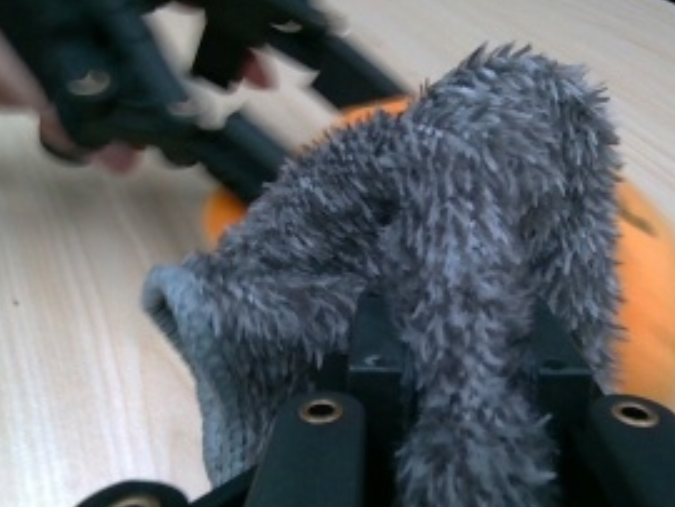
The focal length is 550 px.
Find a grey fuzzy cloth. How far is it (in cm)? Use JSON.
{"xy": [441, 208], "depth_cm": 8.7}
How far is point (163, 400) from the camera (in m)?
0.19
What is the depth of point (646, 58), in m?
0.42
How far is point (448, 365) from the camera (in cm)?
7.7
